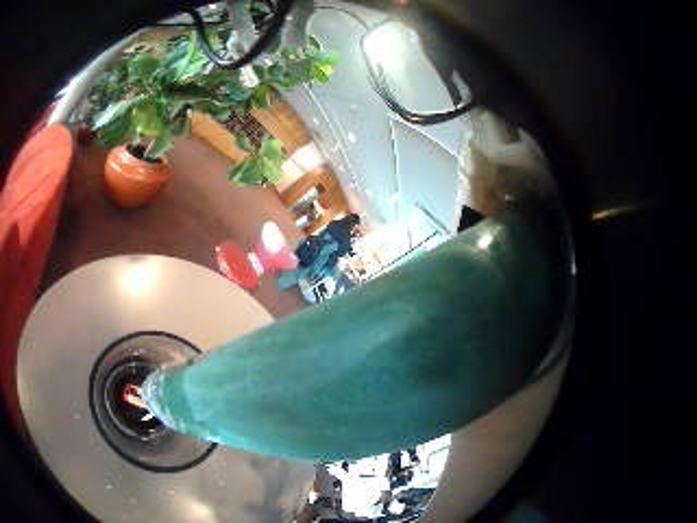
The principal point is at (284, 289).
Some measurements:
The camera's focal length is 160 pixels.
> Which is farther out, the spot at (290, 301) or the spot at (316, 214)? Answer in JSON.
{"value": "spot at (316, 214)"}
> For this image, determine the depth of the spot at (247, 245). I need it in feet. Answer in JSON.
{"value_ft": 8}
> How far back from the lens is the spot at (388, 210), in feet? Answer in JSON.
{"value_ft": 12}
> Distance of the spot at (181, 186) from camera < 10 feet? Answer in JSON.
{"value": true}
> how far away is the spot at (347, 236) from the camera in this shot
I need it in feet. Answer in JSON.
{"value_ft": 7}
